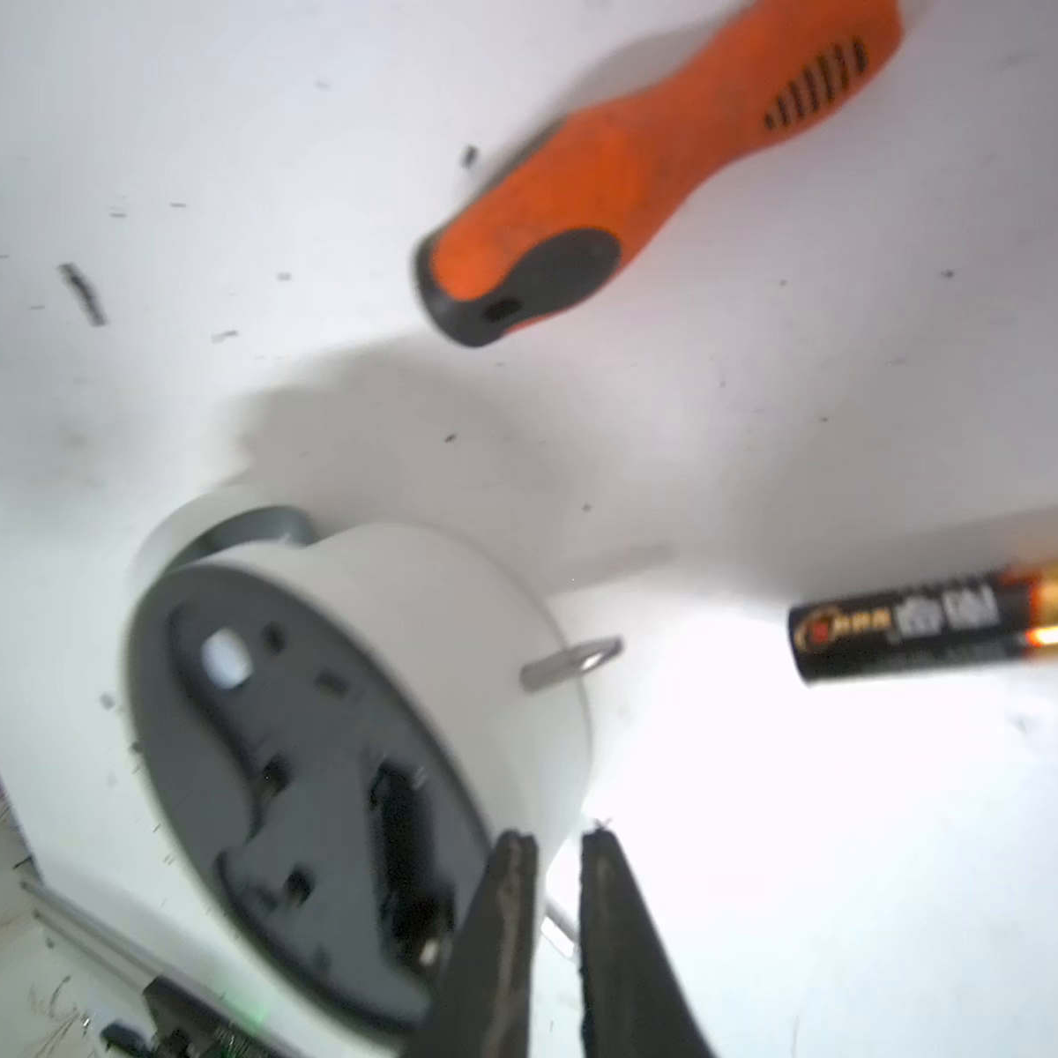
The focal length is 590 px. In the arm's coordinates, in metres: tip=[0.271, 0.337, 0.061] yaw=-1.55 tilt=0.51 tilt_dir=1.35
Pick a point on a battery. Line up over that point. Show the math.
Battery: at (972, 622)
Going straight down, the gripper lands at: (651, 692)
Offset right in the picture ≈ 0.054 m
Offset up in the picture ≈ 0.036 m
Picture right, in the arm's axes = (cos(yaw), sin(yaw)) = (cos(-1.55), sin(-1.55)) = (0.021, -1.000)
Picture up, in the arm's axes = (-sin(yaw), cos(yaw)) = (1.000, 0.021)
Move = offset right × picture right + offset up × picture up = 0.054 × (0.021, -1.000) + 0.036 × (1.000, 0.021) = (0.037, -0.053) m
Target = tip + move = (0.271, 0.337) + (0.037, -0.053) = (0.308, 0.284) m
Length of the move = √(0.037² + (-0.053)²) = 0.065 m
Lined up before the move (within 0.02 m)? 0.065 ≥ 0.02, so no
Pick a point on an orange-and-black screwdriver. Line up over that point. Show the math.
Orange-and-black screwdriver: at (646, 164)
Going straight down, the gripper lands at: (651, 692)
Offset right in the picture ≈ -0.001 m
Offset up in the picture ≈ 0.097 m
Picture right, in the arm's axes = (cos(yaw), sin(yaw)) = (cos(-1.55), sin(-1.55)) = (0.021, -1.000)
Picture up, in the arm's axes = (-sin(yaw), cos(yaw)) = (1.000, 0.021)
Move = offset right × picture right + offset up × picture up = -0.001 × (0.021, -1.000) + 0.097 × (1.000, 0.021) = (0.097, 0.003) m
Target = tip + move = (0.271, 0.337) + (0.097, 0.003) = (0.368, 0.340) m
Length of the move = √(0.097² + 0.003²) = 0.097 m
Lined up before the move (within 0.02 m)? 0.097 ≥ 0.02, so no
